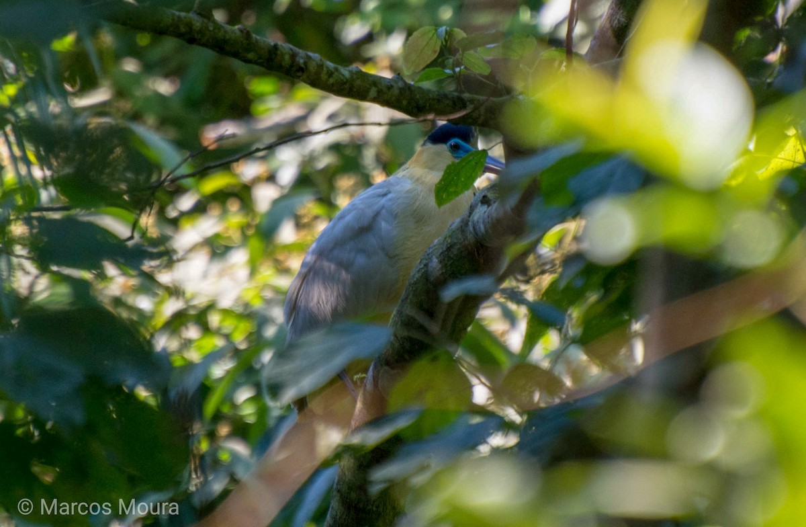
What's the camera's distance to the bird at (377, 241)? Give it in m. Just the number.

1.774

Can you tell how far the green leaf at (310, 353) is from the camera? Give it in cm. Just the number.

98.7

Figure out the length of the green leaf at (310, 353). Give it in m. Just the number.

0.112

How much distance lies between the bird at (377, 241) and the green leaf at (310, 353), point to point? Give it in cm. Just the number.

79.5

